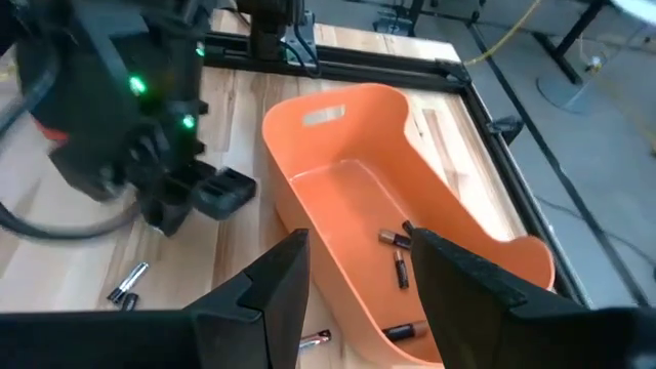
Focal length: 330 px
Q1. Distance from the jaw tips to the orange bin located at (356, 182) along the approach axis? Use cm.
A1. 32.0 centimetres.

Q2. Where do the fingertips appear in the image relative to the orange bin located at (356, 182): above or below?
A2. Below.

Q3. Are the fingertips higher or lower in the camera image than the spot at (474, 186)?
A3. Lower.

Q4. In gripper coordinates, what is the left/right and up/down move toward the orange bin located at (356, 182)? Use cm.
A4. 1.7 centimetres to the right and 9.7 centimetres down.

